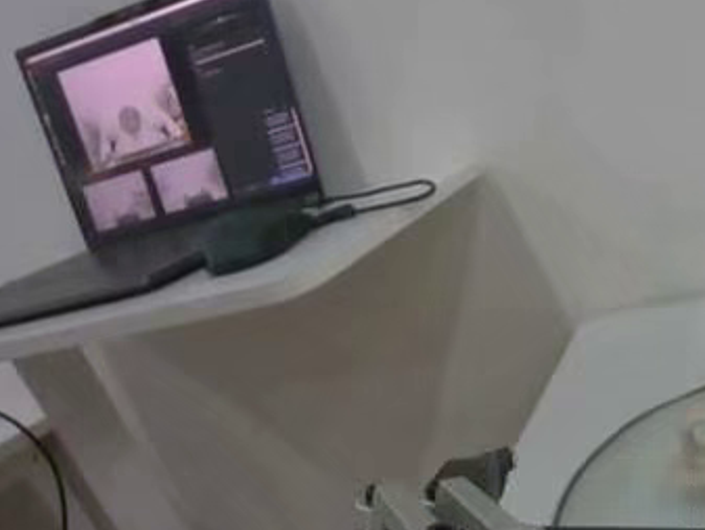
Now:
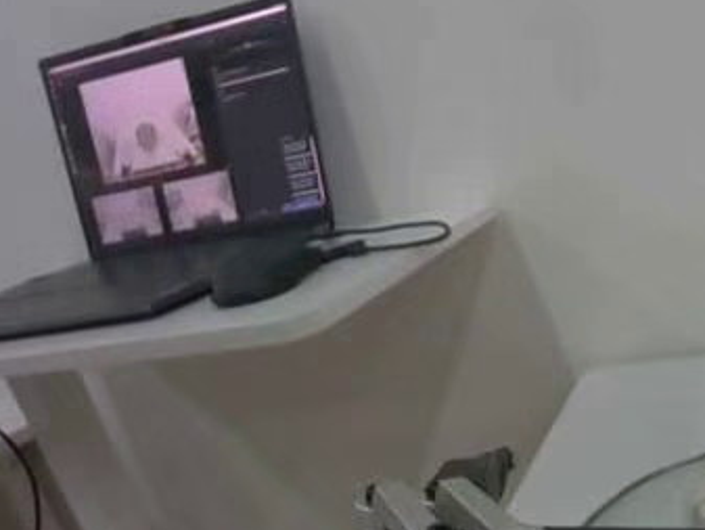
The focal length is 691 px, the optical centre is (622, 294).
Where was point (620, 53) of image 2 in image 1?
out of view
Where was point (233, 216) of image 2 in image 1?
[223, 194]
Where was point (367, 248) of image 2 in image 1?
[355, 210]
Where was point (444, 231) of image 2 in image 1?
[430, 188]
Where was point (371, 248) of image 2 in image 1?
[359, 210]
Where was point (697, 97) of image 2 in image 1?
[674, 38]
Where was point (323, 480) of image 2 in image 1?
[335, 450]
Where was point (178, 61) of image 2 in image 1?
[153, 42]
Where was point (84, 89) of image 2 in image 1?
[63, 76]
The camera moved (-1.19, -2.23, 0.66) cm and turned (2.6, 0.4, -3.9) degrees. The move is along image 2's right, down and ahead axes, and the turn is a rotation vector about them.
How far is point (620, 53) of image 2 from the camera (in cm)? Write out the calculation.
In image 1: out of view, so can't triangulate
Depth ~ 69.5 cm
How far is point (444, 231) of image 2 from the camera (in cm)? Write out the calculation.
In image 1: (430, 188)
Lens distortion: small
Without the rotation = (430, 188) rotated by (-2.6, -0.4, 3.9) degrees = (433, 207)
Shift in y = 207 - 231 = -24 px
Pixels from centre = 207 - 294 = -87 px
Depth = (focal length * move down - pixels from centre * move ahead) / shift = (691 * (-2.23) - (-87) * 0.66) / (-24) = (-1540.93 - (-57.42)) / (-24) = -1483.51 / (-24) = 61.8 cm
